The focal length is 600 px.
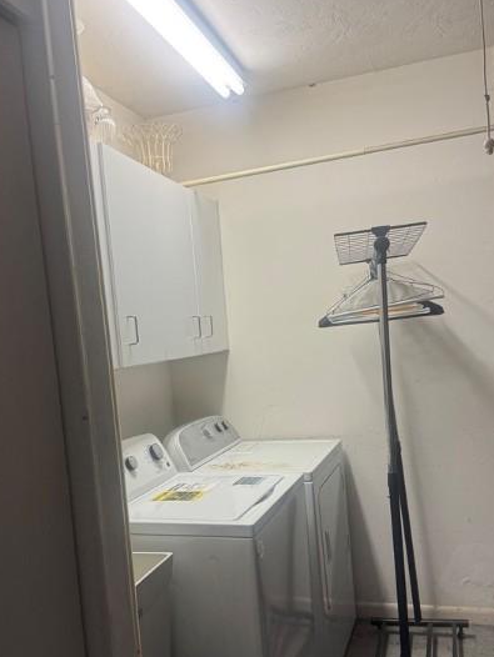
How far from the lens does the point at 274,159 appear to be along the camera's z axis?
315 cm

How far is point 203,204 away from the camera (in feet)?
9.89

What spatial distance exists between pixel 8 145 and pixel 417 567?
2817mm

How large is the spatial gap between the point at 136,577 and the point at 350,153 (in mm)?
1880

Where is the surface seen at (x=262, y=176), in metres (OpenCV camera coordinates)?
(0.07, -0.77, 3.17)

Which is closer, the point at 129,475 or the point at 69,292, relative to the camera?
the point at 69,292

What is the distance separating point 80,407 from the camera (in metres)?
0.98

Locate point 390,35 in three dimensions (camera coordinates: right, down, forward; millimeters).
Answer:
(588, -1206, 2672)

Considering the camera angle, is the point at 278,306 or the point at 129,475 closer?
the point at 129,475

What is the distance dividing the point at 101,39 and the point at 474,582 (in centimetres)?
293

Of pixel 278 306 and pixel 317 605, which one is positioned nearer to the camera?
pixel 317 605

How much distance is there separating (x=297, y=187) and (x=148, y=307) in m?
1.24

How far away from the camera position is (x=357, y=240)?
2.81 meters

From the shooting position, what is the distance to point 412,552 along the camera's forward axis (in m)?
2.46

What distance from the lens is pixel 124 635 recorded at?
3.31ft

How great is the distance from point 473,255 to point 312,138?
97cm

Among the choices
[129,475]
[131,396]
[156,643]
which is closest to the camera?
[156,643]

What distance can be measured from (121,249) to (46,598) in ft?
4.65

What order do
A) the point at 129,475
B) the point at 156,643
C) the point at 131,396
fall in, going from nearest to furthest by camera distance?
the point at 156,643 → the point at 129,475 → the point at 131,396

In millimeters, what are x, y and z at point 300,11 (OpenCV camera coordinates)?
(191, -1163, 2362)

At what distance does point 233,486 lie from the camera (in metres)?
2.16

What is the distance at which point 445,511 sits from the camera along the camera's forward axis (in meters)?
2.95

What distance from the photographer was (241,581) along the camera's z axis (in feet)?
5.53
